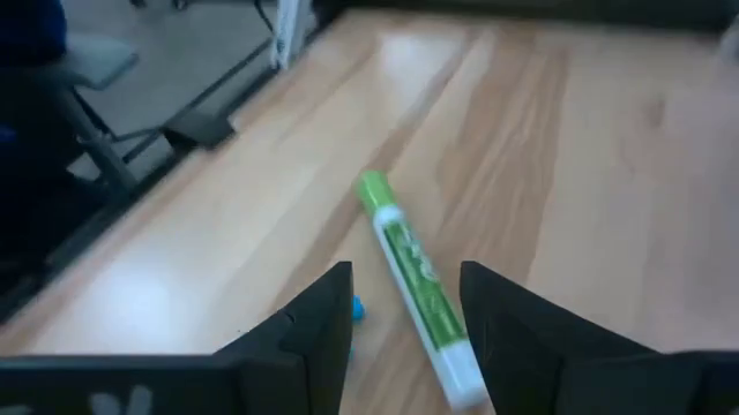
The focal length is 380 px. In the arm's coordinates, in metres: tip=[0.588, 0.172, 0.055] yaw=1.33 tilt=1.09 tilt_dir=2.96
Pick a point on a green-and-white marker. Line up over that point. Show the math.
Green-and-white marker: at (440, 326)
Where the gripper would land: (413, 353)
Error right in the image ≈ 0.012 m
Error up in the image ≈ 0.003 m
Image right, in the arm's axes = (cos(yaw), sin(yaw)) = (cos(1.33), sin(1.33)) = (0.238, 0.971)
Image up, in the arm's axes = (-sin(yaw), cos(yaw)) = (-0.971, 0.238)
Move = error right × image right + error up × image up = 0.012 × (0.238, 0.971) + 0.003 × (-0.971, 0.238) = (0.000, 0.012) m
Target = tip + move = (0.588, 0.172) + (0.000, 0.012) = (0.588, 0.184) m
Distance to move = √(0.000² + 0.012²) = 0.012 m
Lined up already (within 0.02 m)? 0.012 < 0.02, so yes
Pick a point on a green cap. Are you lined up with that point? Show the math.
Green cap: at (373, 188)
Where the gripper would land: (413, 353)
Error right in the image ≈ -0.014 m
Error up in the image ≈ 0.081 m
Image right, in the arm's axes = (cos(yaw), sin(yaw)) = (cos(1.33), sin(1.33)) = (0.238, 0.971)
Image up, in the arm's axes = (-sin(yaw), cos(yaw)) = (-0.971, 0.238)
Move = error right × image right + error up × image up = -0.014 × (0.238, 0.971) + 0.081 × (-0.971, 0.238) = (-0.082, 0.006) m
Target = tip + move = (0.588, 0.172) + (-0.082, 0.006) = (0.506, 0.178) m
Distance to move = √((-0.082)² + 0.006²) = 0.082 m
Lined up (within 0.02 m)? 0.082 ≥ 0.02, so no
